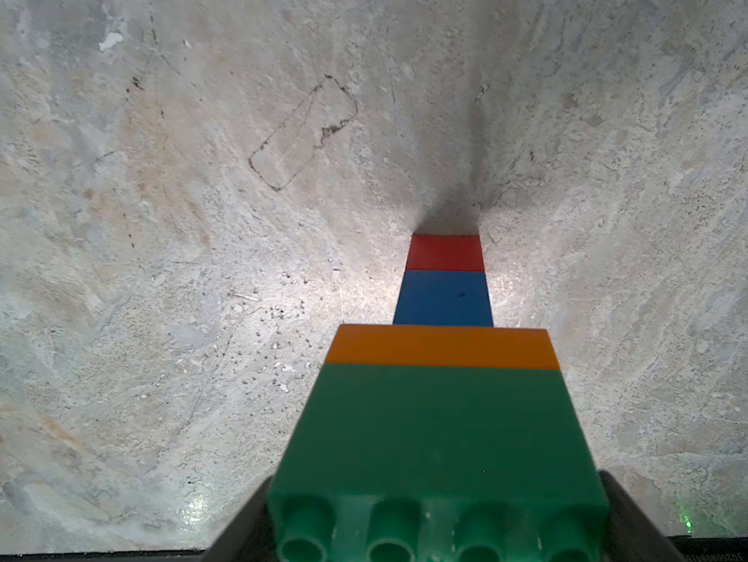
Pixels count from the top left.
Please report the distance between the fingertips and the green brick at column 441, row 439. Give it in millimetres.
Approximately 18 mm.
